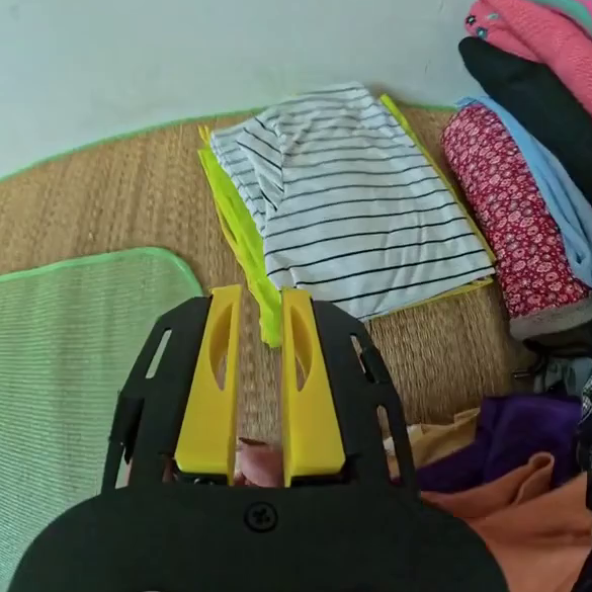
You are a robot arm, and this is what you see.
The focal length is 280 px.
Query: hey which is further back, the spot at pixel <450, 196> or the spot at pixel <197, 456>
a. the spot at pixel <450, 196> b. the spot at pixel <197, 456>
Result: a. the spot at pixel <450, 196>
Query: how far is the spot at pixel <307, 423> from the spot at pixel <316, 531> in real life
a. 8.6 cm b. 2.8 cm c. 15.0 cm d. 4.9 cm
Result: b. 2.8 cm
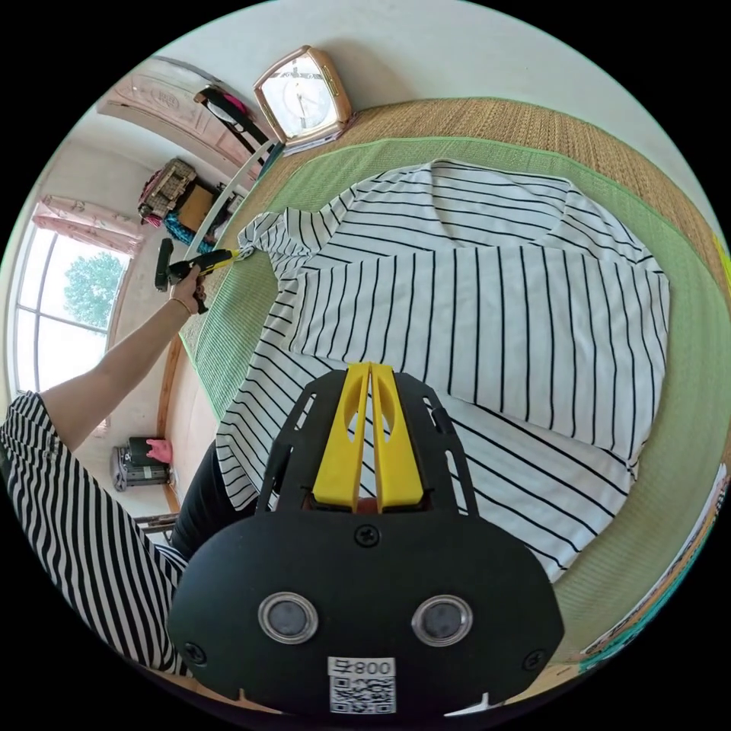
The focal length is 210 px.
Query: hey which is further back, the spot at pixel <362, 345> or the spot at pixel <407, 422>
a. the spot at pixel <362, 345> b. the spot at pixel <407, 422>
Result: a. the spot at pixel <362, 345>
Query: how far is the spot at pixel <362, 340> from the spot at pixel <472, 365> in real life
a. 18.9 cm b. 12.5 cm
Result: b. 12.5 cm
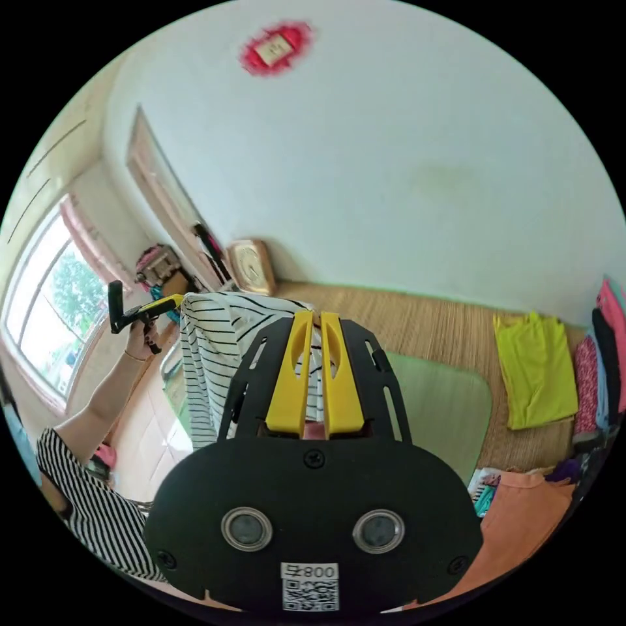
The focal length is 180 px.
Query: hey which is further back, the spot at pixel <256, 158> or the spot at pixel <240, 289>
a. the spot at pixel <256, 158> b. the spot at pixel <240, 289>
Result: b. the spot at pixel <240, 289>
Query: how far is the spot at pixel <448, 181> from the spot at pixel <424, 298> in real life
a. 28.1 cm b. 78.8 cm c. 47.0 cm d. 16.8 cm
Result: c. 47.0 cm
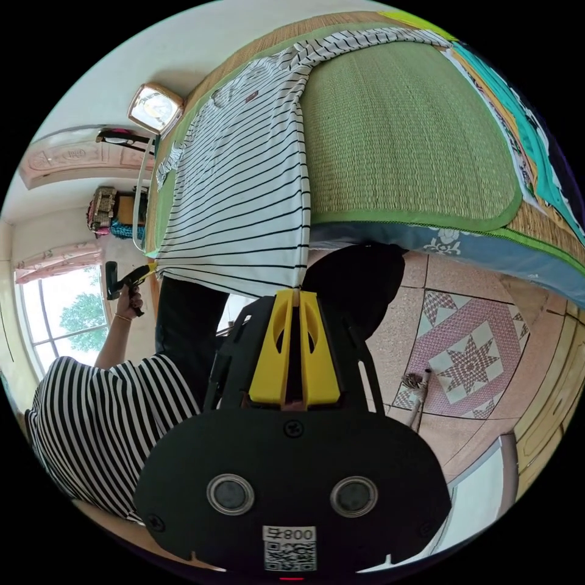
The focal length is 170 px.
Query: hey which is further back, the spot at pixel <426, 376> or the spot at pixel <362, 165>
a. the spot at pixel <426, 376> b. the spot at pixel <362, 165>
Result: a. the spot at pixel <426, 376>
Query: how far is the spot at pixel <405, 392> from the spot at pixel <362, 165> in real life
a. 56.1 cm b. 96.1 cm
Result: b. 96.1 cm
